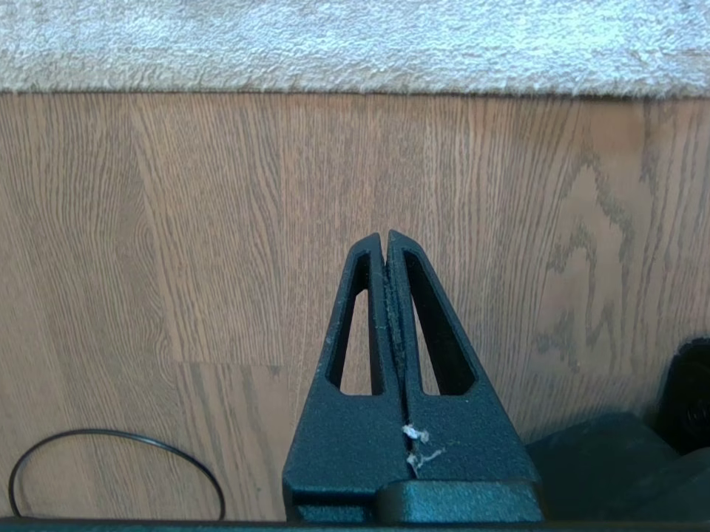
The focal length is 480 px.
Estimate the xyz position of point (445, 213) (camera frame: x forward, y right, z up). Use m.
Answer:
(0.445, 0.083, 0.048)

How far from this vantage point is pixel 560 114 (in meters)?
0.410

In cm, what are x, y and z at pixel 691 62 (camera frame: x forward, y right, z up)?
(37.2, 25.7, 15.6)

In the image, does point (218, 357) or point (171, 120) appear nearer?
point (171, 120)

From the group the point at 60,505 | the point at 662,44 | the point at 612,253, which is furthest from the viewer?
the point at 60,505

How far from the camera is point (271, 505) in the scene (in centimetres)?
60.0

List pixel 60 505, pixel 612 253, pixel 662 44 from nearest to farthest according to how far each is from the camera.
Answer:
pixel 662 44
pixel 612 253
pixel 60 505

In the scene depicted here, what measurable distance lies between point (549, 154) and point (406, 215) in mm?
134

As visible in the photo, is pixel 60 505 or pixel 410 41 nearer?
pixel 410 41

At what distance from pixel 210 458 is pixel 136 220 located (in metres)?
0.305

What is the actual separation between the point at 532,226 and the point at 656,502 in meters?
0.236

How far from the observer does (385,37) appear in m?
0.378

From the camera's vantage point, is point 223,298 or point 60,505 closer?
point 223,298

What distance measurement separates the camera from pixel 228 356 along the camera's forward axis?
514mm

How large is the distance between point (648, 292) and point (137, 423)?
574 mm

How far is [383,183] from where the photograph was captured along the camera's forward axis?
434mm

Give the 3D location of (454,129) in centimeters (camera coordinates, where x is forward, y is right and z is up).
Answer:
(41.5, 8.5, 11.7)

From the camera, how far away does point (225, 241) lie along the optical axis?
45.9 cm

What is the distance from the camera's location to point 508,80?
383mm

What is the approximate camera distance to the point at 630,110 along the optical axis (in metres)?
0.407

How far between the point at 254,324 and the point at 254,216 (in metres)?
0.118

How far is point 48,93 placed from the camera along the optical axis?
408 mm

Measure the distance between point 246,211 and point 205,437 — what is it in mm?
291
